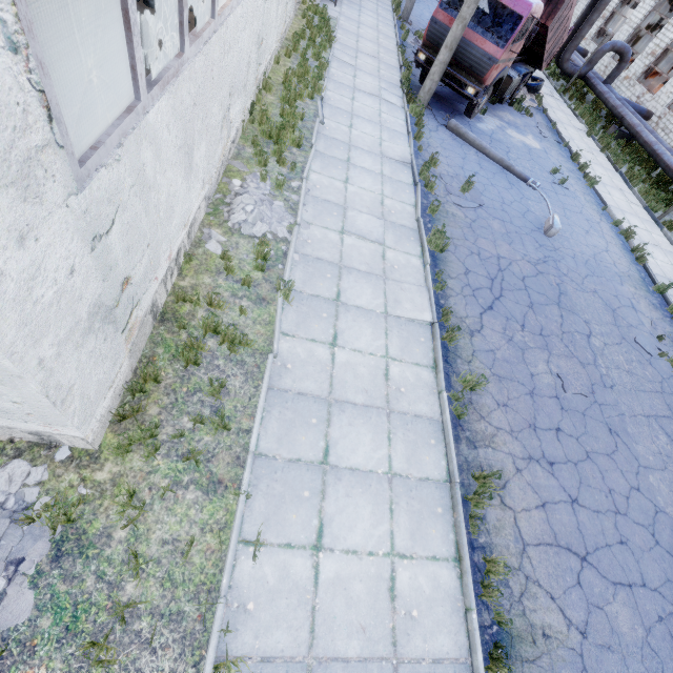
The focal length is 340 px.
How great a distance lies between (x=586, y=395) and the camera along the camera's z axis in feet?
23.6

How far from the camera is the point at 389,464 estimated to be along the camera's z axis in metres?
5.03

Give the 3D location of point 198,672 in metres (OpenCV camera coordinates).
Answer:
(-1.35, 3.28, 3.29)

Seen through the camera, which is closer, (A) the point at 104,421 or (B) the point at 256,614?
(B) the point at 256,614

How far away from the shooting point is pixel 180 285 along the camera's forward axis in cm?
552

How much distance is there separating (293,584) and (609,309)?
34.6ft

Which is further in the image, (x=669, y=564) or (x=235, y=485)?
(x=669, y=564)

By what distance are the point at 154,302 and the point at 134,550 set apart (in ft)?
9.94

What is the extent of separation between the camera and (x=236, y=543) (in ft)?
12.5

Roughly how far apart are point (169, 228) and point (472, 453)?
5.81 metres

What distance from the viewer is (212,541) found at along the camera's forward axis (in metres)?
3.87

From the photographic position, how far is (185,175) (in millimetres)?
4836

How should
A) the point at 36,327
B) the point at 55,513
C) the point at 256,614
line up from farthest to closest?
the point at 256,614, the point at 55,513, the point at 36,327

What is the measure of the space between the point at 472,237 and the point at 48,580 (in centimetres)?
1021

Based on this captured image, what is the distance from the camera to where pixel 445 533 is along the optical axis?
4750mm

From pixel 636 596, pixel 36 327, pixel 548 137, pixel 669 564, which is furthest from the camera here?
pixel 548 137

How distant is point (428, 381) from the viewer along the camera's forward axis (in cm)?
609

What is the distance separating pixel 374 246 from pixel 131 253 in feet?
17.0

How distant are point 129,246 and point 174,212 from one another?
1398mm

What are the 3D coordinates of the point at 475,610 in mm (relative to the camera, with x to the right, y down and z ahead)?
(1748, 3438, 4223)

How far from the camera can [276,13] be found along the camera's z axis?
30.4ft

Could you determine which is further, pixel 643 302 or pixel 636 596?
pixel 643 302

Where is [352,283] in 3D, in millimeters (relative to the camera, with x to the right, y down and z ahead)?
(330, -1074, 6809)
